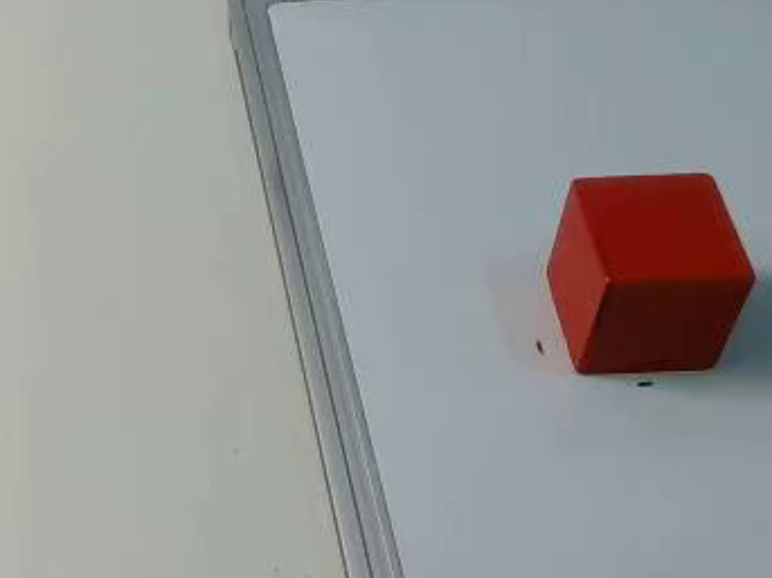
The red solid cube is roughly 0.074 m across.
